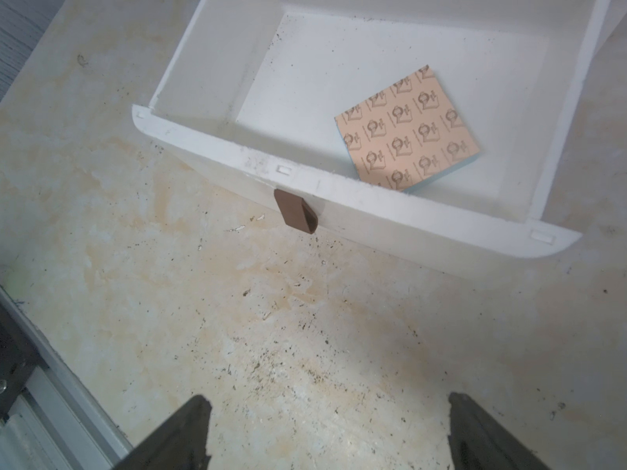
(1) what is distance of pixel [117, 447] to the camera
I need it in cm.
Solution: Roughly 22.6 centimeters.
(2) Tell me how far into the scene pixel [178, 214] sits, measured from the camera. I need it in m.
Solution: Roughly 0.265 meters.
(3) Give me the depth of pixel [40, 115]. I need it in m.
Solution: Roughly 0.380 meters.
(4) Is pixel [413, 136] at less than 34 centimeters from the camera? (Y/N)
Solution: Y.
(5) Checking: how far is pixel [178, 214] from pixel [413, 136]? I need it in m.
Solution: Roughly 0.222 meters.
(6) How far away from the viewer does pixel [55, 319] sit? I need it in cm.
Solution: Roughly 28.7 centimeters.
